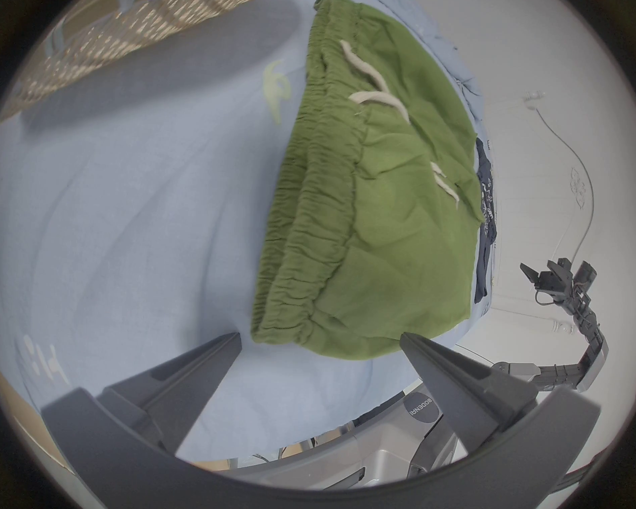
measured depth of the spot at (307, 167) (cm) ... 8.7
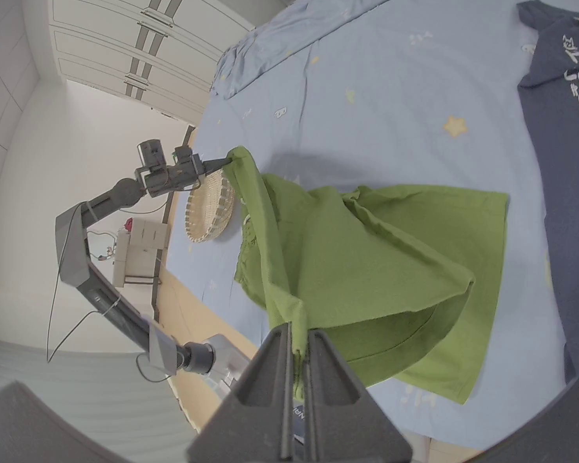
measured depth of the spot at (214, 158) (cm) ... 81.4
